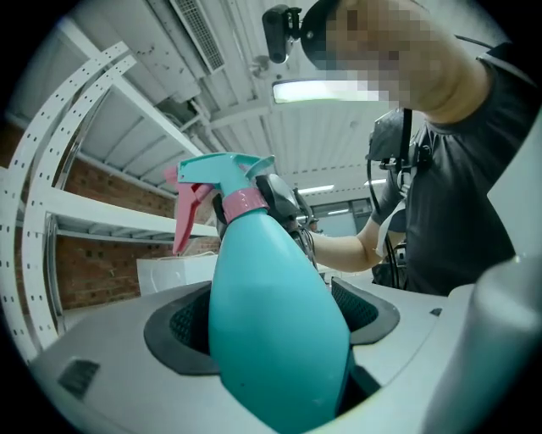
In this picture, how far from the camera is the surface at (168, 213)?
approximately 1.039 metres
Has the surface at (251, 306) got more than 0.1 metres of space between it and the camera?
no
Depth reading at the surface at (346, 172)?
approximately 3.067 metres
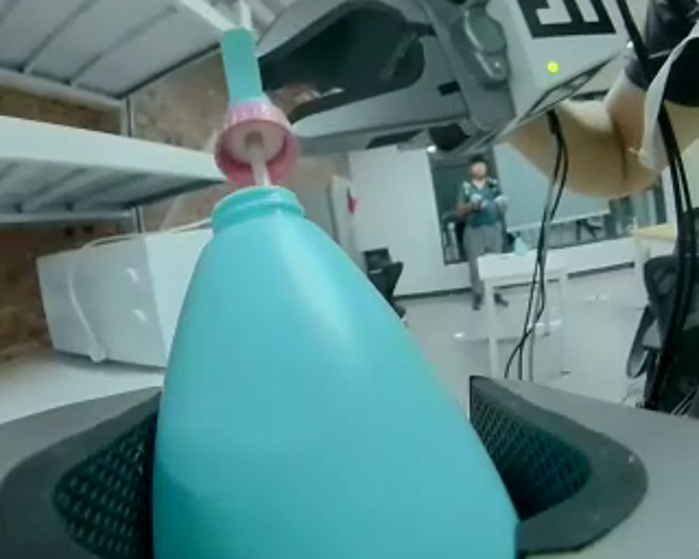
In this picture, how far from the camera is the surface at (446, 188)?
approximately 4.318 metres
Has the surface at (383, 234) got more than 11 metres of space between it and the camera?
no
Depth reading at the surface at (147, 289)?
approximately 0.536 metres
